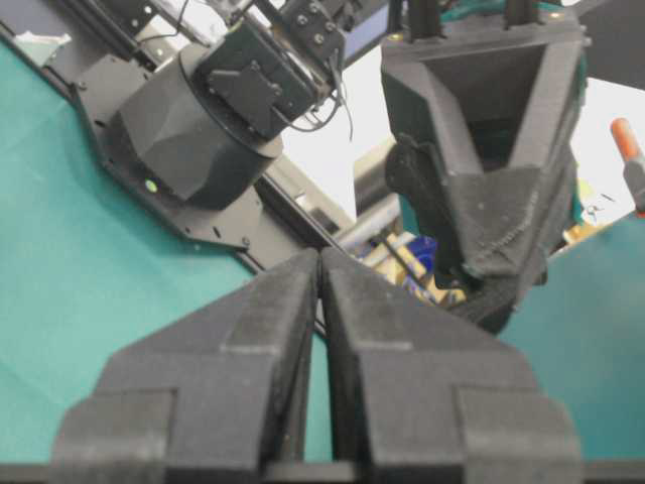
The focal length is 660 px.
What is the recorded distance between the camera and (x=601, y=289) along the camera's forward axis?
2.238ft

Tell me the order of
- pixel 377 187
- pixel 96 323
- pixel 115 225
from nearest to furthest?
1. pixel 96 323
2. pixel 115 225
3. pixel 377 187

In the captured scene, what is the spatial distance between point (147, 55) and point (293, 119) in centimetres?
19.4

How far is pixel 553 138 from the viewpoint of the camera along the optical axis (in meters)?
0.14

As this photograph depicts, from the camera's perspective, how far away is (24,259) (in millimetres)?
392

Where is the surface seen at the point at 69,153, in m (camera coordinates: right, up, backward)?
(-0.186, 0.072, -0.487)

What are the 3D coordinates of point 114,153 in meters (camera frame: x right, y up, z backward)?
(-0.156, 0.074, -0.498)

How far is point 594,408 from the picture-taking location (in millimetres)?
576

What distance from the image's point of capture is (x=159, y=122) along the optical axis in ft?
1.69

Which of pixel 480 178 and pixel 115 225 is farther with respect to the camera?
pixel 115 225

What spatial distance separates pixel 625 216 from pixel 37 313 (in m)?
0.65

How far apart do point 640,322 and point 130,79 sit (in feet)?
1.71

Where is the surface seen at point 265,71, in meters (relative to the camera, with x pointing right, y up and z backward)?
(-0.042, 0.141, -0.512)

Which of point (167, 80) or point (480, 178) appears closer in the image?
point (480, 178)

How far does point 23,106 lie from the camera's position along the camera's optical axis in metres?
0.48

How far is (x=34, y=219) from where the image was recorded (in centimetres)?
41.8

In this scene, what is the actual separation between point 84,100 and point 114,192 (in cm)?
7.6

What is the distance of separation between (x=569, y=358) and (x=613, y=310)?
2.64 inches

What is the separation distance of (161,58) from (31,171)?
252 millimetres

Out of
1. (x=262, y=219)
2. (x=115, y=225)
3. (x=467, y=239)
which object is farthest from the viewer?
(x=262, y=219)

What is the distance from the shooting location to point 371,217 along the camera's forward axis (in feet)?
9.96

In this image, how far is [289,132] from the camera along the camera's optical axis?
1.02 m
